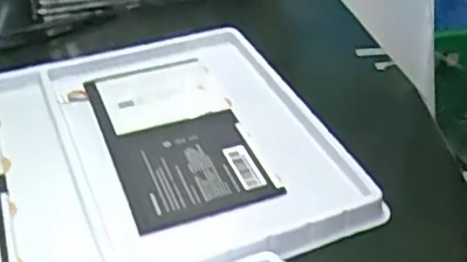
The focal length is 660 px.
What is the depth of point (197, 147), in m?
0.444
